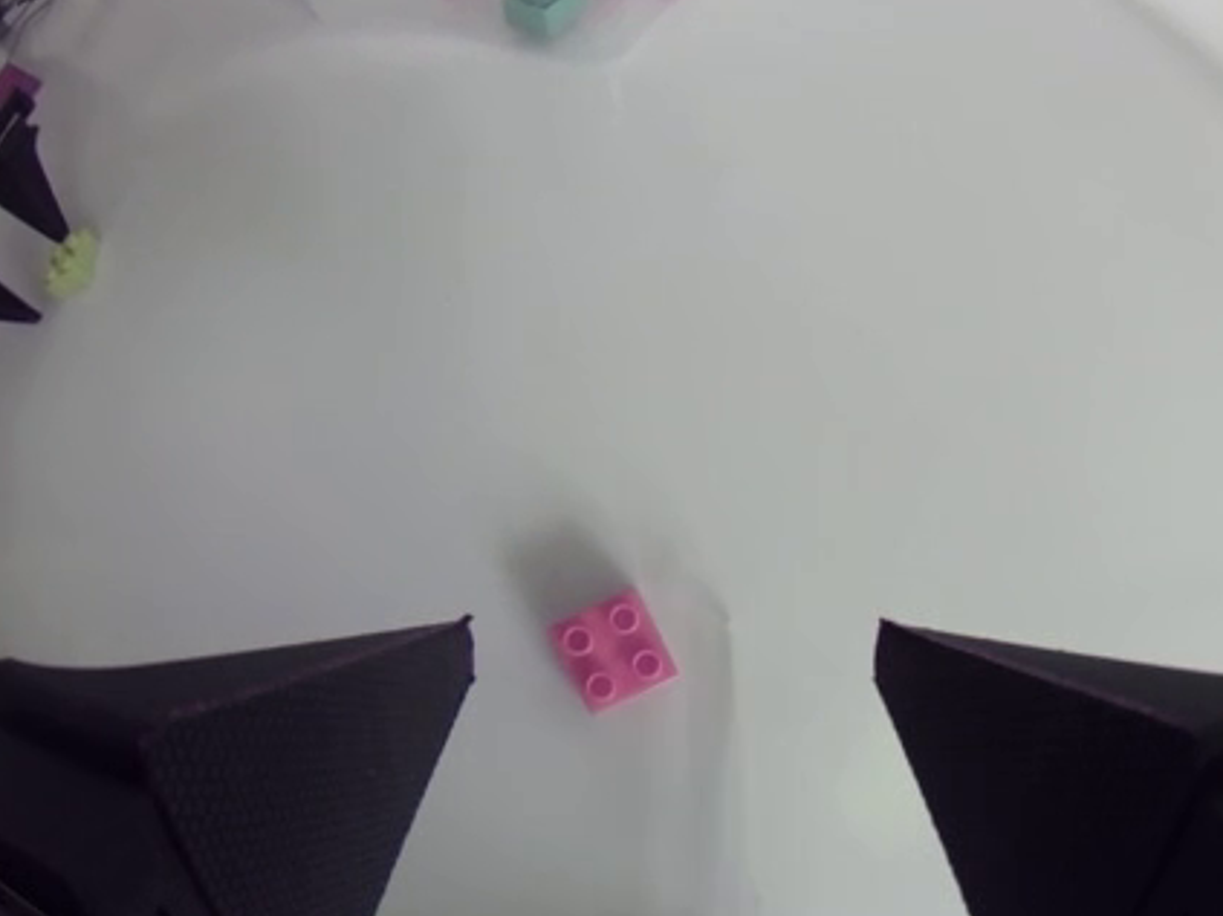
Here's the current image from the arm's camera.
From this vantage point, how far off is the red brick near x=614, y=648?
Answer: 20.6 cm
the red brick near x=614, y=648, width
Answer: 3.3 cm
